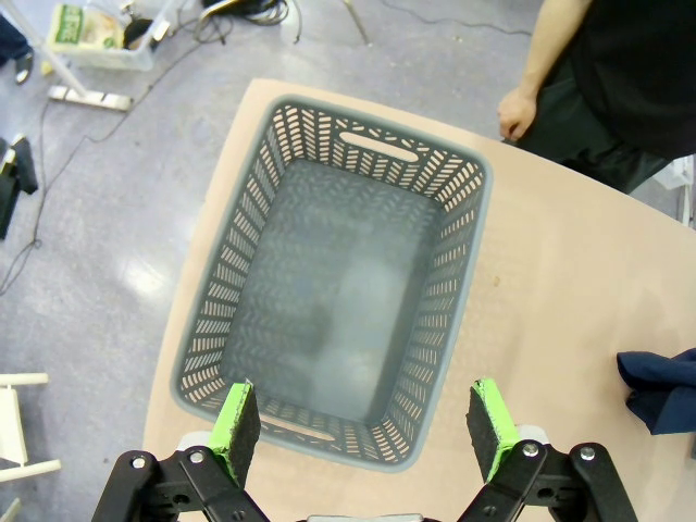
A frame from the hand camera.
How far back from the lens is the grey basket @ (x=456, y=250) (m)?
0.386 m
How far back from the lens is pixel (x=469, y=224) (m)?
0.367 m
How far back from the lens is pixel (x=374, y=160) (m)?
0.424 m
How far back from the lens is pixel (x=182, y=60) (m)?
1.416 m
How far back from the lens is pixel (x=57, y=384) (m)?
1.205 m
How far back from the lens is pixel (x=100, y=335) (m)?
1.246 m
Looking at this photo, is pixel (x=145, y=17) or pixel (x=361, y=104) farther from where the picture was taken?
Pixel (x=145, y=17)
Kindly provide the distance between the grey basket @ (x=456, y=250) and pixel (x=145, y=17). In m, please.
1.794 m
